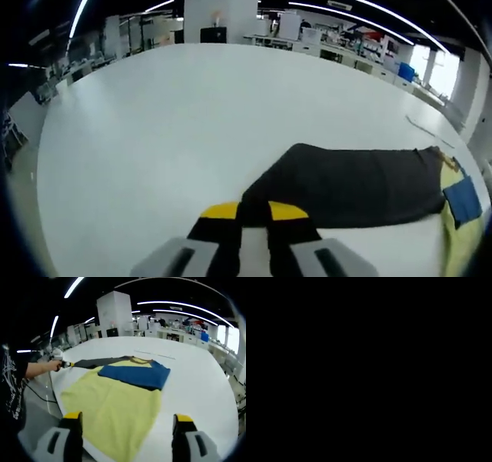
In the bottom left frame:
Give the depth of the blue sleeve at (134, 375) relative to the camera.
=> 0.32 meters
Give the depth of the thin strip at (154, 354) relative to the camera.
=> 0.51 meters
Give the depth of the dark sleeve at (96, 362) relative to the camera.
=> 0.50 meters
Give the depth of point (69, 344) relative to the camera.
=> 4.40 meters
Give the depth of point (106, 329) relative to the camera.
=> 2.93 meters
Give the depth of point (169, 316) relative to the camera.
=> 4.07 meters
